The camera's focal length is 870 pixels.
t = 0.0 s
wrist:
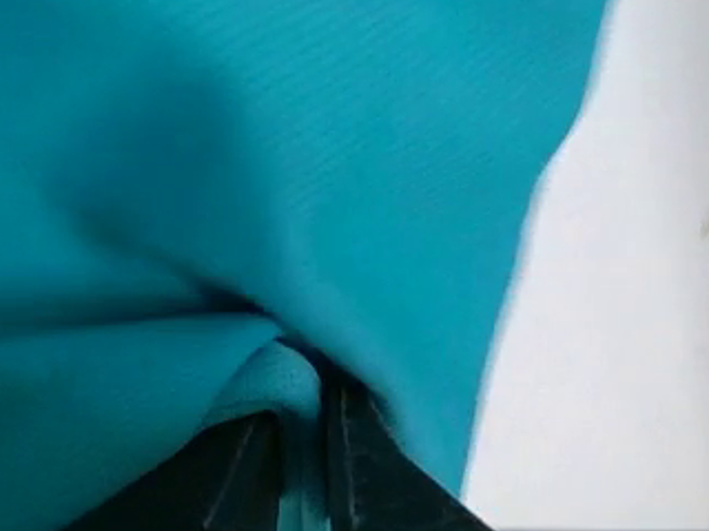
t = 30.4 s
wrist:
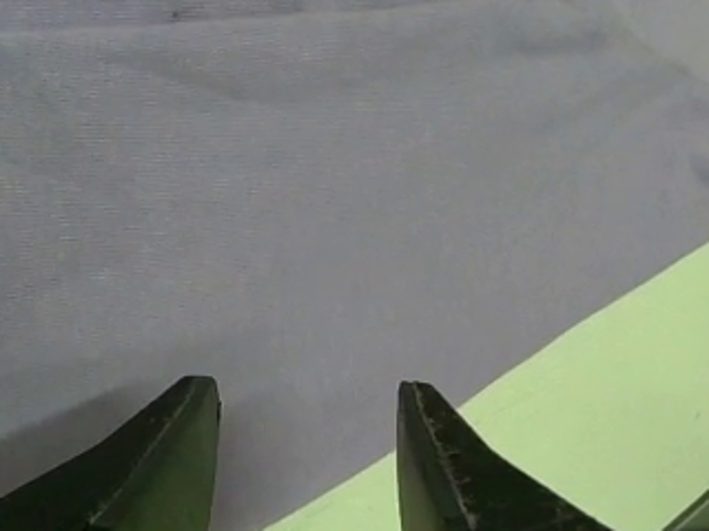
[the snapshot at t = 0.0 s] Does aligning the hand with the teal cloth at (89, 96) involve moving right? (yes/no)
no

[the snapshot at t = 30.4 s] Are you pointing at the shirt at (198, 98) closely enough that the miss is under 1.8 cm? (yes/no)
no

